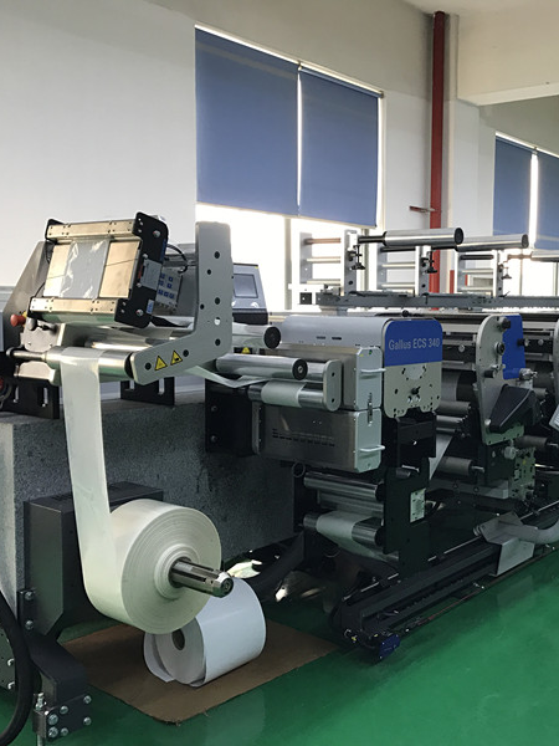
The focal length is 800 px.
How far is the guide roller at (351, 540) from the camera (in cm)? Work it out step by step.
Edge pixels: (317, 517), (383, 558)
Actual span ≈ 28.8 cm
Apparent span = √((383 - 317)² + (558 - 517)²) = 78 px
Distance = focal length × actual span / apparent span = 800 × 28.8 / 78 = 295.4 cm
